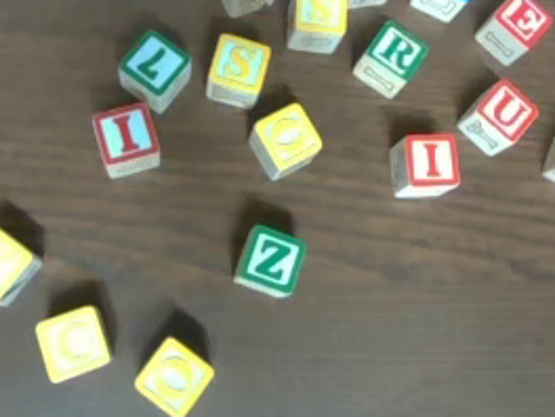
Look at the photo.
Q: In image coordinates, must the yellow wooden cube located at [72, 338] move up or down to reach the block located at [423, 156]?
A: Up.
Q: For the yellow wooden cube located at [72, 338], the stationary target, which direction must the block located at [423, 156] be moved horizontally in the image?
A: Left.
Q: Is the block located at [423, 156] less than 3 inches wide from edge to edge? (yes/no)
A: Yes.
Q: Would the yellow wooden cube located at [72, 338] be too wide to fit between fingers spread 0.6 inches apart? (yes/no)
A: Yes.
